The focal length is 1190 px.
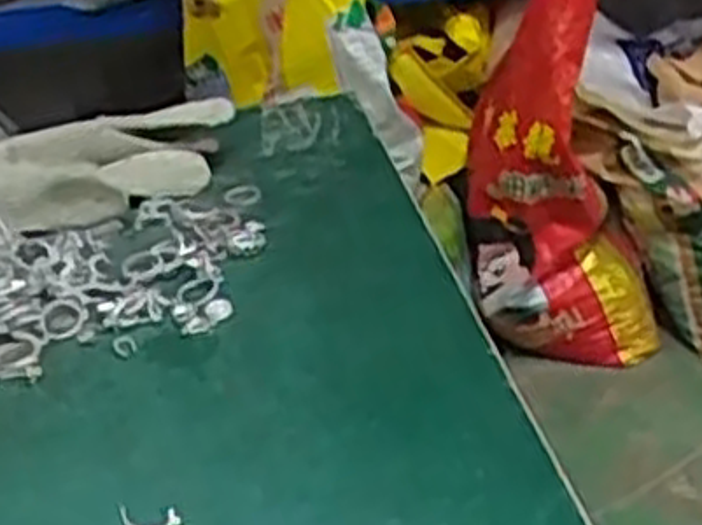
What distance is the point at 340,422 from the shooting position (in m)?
0.47

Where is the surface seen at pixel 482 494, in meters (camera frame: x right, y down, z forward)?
(0.046, 0.082, 0.420)

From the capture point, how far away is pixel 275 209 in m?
0.64

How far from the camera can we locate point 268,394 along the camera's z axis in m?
0.49

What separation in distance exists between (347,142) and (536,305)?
3.818ft

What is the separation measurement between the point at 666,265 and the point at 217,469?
5.145 ft

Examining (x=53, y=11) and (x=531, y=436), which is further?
(x=53, y=11)

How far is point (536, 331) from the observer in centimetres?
185.3

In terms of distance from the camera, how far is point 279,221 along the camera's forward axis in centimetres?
62.4

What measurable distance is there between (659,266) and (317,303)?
1459mm

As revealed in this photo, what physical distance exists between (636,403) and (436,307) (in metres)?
1.29

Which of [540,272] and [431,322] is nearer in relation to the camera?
[431,322]

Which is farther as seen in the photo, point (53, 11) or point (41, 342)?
point (53, 11)

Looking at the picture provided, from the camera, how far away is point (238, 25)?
1.56 m

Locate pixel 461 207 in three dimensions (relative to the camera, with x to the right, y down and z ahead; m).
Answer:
(0.171, -0.085, 1.855)

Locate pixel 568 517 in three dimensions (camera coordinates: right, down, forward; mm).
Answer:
(75, 87, 407)

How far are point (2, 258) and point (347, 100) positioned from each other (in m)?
0.26

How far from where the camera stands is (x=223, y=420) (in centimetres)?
47.5

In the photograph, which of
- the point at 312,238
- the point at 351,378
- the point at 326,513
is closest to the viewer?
the point at 326,513

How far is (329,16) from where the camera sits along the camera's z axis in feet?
5.52

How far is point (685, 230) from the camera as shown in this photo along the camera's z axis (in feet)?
6.02

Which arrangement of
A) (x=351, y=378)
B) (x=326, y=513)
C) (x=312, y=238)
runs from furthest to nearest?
(x=312, y=238), (x=351, y=378), (x=326, y=513)

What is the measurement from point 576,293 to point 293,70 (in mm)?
570
